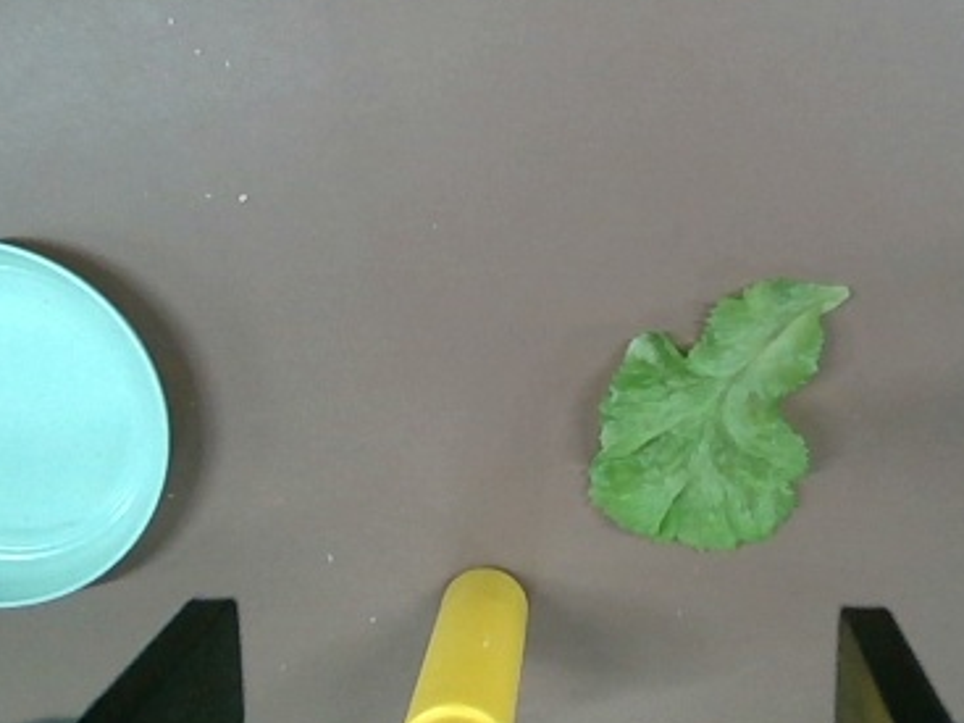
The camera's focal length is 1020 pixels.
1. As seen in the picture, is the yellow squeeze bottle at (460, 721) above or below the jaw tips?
below
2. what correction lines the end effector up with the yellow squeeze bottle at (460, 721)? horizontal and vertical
5.2 centimetres to the left, 16.3 centimetres down
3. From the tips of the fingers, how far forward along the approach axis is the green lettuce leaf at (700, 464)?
36.9 centimetres
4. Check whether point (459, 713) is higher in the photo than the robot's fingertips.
no
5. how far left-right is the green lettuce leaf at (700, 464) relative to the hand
5.9 centimetres to the right
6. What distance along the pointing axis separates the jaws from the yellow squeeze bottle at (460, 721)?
24.3 centimetres
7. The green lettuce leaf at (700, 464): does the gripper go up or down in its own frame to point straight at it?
down
